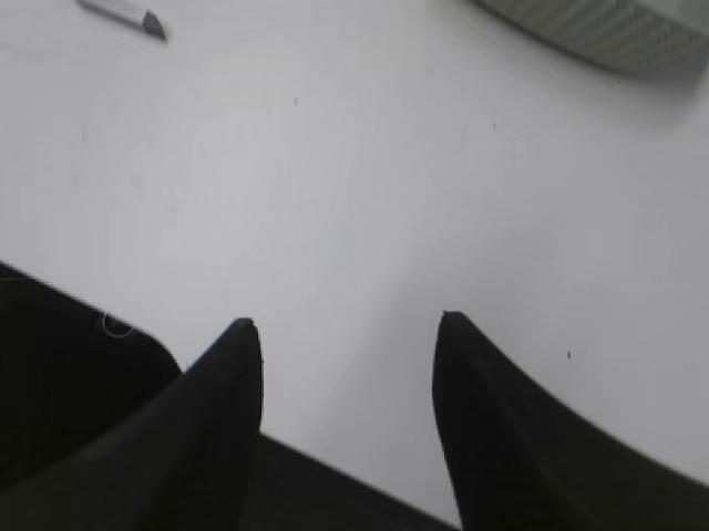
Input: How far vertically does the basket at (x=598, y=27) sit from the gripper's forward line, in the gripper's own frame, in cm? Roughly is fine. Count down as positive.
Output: -6
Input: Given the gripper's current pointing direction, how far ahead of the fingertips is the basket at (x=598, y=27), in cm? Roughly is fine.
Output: 22
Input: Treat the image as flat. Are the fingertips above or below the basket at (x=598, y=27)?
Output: below
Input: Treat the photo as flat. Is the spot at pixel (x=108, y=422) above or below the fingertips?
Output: below
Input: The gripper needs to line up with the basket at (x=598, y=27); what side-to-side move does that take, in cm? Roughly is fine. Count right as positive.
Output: 14
